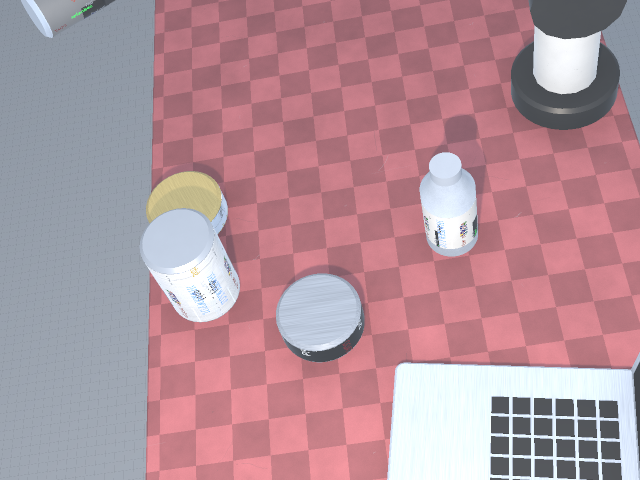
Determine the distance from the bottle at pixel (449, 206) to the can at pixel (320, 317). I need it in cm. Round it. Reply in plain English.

Around 16 cm.

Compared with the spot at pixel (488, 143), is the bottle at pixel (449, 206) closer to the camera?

Yes.

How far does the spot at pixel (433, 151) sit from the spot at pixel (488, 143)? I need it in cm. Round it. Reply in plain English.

Around 6 cm.

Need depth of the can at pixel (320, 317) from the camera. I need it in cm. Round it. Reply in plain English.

It's about 91 cm away.

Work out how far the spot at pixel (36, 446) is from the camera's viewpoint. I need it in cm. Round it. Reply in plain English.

Looks like 162 cm.

